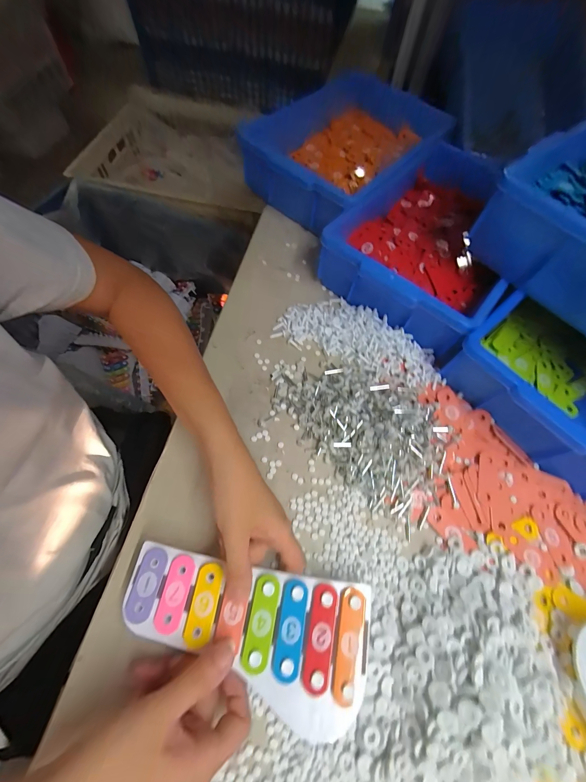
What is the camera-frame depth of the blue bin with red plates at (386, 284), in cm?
48.7
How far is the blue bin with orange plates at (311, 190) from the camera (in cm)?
54.1
